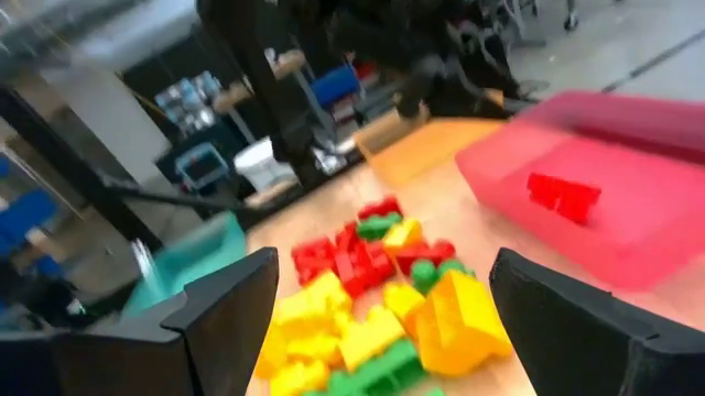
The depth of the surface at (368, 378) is 0.31 meters.
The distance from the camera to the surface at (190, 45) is 4.06 meters.
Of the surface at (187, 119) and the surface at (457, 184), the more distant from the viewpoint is the surface at (187, 119).
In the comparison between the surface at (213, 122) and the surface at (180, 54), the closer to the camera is the surface at (213, 122).
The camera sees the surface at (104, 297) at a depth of 0.82 meters.
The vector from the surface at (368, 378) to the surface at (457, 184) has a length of 0.33 meters.
